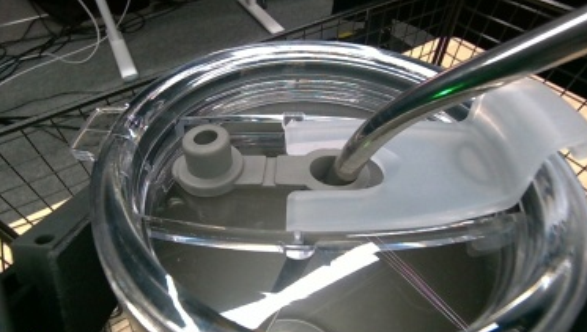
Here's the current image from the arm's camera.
**Give the depth of point (x=173, y=52) relative to the camera.
[a] 5 ft
[b] 3 ft
[c] 10 ft**
a

**What depth would a depth sensor at the camera report for point (x=0, y=16)?
[a] 9 ft
[b] 5 ft**
b

**Which one is farther, camera-wise: point (x=11, y=47) or point (x=494, y=250)?
[a] point (x=11, y=47)
[b] point (x=494, y=250)**
a

**What's the length of the vector from point (x=66, y=11) to point (x=11, y=47) (feet)? A rough figure will do.**
1 ft

**Say whether point (x=36, y=88) is located less than 2.9 ft from the camera that shot this.
[a] Yes
[b] No**
b

